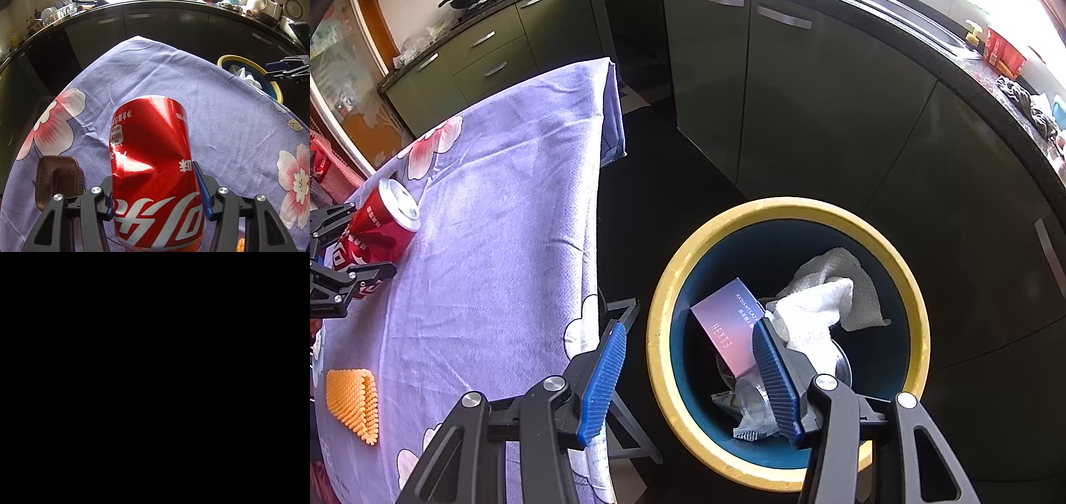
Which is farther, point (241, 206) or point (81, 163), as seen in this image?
point (81, 163)

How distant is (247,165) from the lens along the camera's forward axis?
5.35 inches

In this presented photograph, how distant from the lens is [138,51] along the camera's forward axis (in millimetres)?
240

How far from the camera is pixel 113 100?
0.624ft

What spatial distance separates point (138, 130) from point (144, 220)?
57mm

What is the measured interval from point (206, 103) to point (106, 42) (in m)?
0.73

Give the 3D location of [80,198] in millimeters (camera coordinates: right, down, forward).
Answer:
(-50, 46, 69)

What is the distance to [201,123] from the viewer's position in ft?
0.56

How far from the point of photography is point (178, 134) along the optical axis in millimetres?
89

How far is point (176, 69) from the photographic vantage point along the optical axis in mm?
222

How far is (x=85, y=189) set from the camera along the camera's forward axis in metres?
0.13

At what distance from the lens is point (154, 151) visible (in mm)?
82

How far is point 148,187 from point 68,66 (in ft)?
3.62

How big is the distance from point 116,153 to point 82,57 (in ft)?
3.06

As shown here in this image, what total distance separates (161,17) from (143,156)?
2.179 feet

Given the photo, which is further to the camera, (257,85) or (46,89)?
(46,89)

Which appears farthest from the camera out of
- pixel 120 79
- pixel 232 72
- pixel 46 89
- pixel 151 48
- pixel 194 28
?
pixel 46 89

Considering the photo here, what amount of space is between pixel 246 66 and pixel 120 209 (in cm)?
51.9

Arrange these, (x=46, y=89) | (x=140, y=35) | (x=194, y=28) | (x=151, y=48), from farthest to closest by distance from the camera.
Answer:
1. (x=46, y=89)
2. (x=140, y=35)
3. (x=194, y=28)
4. (x=151, y=48)

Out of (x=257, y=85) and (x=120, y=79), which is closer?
(x=120, y=79)

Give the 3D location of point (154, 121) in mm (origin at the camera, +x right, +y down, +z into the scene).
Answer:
(0, -3, 91)

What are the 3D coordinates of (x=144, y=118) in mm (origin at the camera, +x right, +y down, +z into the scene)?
(-7, -5, 92)

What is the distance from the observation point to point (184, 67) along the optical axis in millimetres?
223
